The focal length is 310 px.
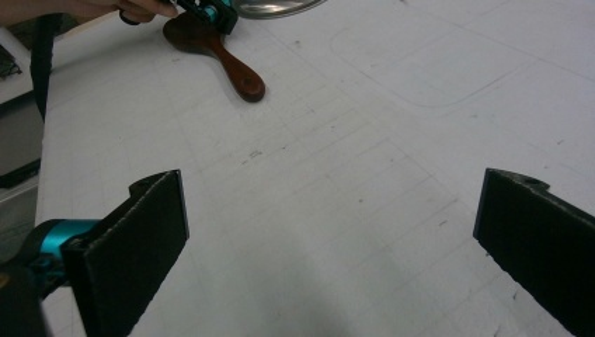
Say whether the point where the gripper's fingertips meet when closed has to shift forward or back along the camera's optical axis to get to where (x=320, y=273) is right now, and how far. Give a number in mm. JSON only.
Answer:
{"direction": "forward", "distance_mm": 43}

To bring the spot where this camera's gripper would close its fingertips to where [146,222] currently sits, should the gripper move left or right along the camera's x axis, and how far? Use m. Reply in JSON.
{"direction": "left", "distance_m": 0.045}

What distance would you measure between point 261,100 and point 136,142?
0.363 feet

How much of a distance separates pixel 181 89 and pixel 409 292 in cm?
26.0

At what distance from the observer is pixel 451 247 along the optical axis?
0.491 feet

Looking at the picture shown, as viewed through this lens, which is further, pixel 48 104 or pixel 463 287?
pixel 48 104

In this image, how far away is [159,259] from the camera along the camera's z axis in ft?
0.25

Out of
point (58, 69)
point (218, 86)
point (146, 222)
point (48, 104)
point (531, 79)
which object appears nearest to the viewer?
point (146, 222)

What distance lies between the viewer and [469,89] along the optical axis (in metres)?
0.21

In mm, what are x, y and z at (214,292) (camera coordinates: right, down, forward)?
(-44, 66, 160)

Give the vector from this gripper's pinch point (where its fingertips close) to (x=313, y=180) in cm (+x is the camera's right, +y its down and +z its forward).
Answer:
(0.1, 0.2, 8.1)

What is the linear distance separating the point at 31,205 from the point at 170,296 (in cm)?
140.3

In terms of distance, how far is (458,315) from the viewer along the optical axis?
0.13 metres

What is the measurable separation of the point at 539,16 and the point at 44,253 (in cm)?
34.6

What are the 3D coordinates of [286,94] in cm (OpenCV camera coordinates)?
(-0.9, -6.0, 25.4)

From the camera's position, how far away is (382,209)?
0.559 feet

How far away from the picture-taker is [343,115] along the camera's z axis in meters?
0.22

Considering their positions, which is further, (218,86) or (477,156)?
(218,86)

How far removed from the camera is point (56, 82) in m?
0.36

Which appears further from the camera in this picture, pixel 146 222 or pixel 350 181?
pixel 350 181

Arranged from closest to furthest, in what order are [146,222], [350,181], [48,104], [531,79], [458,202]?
[146,222] < [458,202] < [350,181] < [531,79] < [48,104]

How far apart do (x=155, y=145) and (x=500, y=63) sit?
273 mm

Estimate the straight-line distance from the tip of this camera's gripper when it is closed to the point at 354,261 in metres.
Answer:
0.06

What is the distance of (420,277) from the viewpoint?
0.473ft

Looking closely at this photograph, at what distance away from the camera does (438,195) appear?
0.553 ft

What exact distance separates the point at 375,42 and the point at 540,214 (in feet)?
0.79

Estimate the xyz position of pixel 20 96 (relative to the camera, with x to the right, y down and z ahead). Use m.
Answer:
(-1.543, -0.398, 1.688)
